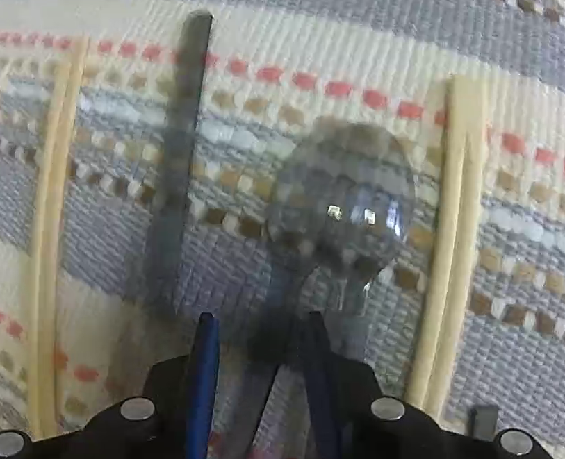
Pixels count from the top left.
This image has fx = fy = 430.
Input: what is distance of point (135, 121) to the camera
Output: 0.138 meters
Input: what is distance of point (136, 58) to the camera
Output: 0.144 meters
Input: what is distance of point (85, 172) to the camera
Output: 0.137 meters
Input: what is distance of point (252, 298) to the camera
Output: 0.120 meters
